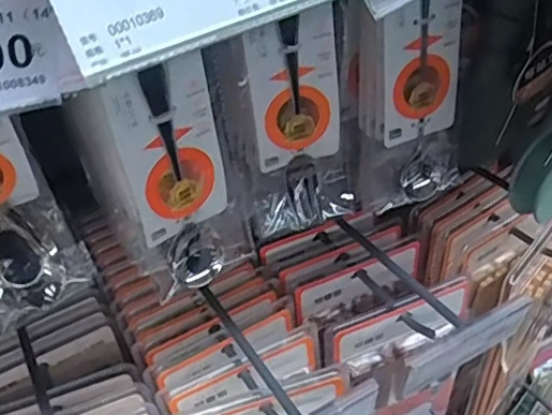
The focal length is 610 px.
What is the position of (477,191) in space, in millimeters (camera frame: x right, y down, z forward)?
(190, -15, 573)

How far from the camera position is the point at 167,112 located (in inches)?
12.69

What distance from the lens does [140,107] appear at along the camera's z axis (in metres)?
0.312

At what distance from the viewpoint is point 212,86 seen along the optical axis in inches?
13.22

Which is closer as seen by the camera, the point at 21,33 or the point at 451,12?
the point at 21,33

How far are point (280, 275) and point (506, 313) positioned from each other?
18.9cm

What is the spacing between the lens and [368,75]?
1.339 feet

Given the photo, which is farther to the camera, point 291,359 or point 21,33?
point 291,359

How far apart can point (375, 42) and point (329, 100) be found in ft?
0.152

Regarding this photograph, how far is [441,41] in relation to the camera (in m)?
0.393

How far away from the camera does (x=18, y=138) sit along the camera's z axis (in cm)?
31.5

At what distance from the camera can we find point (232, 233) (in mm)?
409

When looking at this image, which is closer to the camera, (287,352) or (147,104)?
(147,104)

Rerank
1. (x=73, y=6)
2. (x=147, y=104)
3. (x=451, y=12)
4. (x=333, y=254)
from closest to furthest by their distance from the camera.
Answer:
(x=73, y=6) → (x=147, y=104) → (x=451, y=12) → (x=333, y=254)

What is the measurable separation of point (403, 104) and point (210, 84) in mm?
142

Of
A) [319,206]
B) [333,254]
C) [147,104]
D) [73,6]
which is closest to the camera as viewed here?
[73,6]

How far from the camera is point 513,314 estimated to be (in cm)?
40.6

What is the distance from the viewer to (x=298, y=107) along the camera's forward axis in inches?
15.33

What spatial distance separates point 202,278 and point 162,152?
0.308ft

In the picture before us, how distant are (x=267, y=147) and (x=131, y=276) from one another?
199mm

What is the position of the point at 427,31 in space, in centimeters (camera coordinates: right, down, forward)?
(9.6, -11.2, 38.5)

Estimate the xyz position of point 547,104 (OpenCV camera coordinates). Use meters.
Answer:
(0.181, -0.069, 0.405)
